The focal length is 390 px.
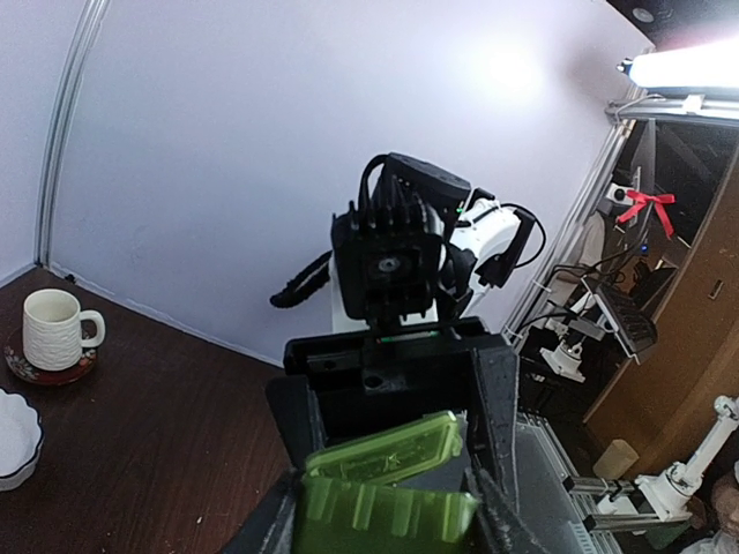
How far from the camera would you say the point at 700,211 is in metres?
2.805

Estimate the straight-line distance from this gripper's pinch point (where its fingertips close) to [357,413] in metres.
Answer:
0.090

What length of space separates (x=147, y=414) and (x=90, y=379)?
11.1 centimetres

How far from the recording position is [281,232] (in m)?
0.684

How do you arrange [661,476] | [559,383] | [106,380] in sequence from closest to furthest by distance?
[106,380], [661,476], [559,383]

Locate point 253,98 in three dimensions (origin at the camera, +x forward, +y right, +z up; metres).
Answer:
(0.590, -0.217, 0.327)

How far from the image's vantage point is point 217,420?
0.529 meters

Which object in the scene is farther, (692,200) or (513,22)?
(692,200)

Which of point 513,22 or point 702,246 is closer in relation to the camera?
point 513,22

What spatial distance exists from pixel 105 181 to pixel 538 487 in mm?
1061

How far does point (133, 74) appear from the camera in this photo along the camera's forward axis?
21.50 inches

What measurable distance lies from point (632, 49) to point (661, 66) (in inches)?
9.08

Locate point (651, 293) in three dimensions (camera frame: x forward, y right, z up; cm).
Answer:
(260.1, 218.1, -3.8)

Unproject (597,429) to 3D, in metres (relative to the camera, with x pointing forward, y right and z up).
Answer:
(2.612, 1.722, -1.114)

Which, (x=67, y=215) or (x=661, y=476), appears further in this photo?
(x=661, y=476)

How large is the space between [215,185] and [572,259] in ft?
2.302

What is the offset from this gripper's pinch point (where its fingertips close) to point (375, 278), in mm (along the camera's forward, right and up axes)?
(47, -3, 57)

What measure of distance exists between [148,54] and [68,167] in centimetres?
28.6

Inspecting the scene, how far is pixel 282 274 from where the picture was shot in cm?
71.4

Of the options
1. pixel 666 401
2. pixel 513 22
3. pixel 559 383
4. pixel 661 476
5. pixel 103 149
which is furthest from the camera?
pixel 666 401

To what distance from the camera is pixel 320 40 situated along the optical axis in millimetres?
561

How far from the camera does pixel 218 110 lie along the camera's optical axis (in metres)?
0.592

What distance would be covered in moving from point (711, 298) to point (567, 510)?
7.790 ft

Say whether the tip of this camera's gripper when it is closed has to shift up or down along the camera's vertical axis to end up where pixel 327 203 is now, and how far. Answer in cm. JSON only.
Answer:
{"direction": "up", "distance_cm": 20.4}

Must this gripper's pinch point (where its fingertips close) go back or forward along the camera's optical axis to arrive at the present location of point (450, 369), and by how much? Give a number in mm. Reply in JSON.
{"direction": "forward", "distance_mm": 81}

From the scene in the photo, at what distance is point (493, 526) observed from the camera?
65mm

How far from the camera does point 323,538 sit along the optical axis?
69 millimetres
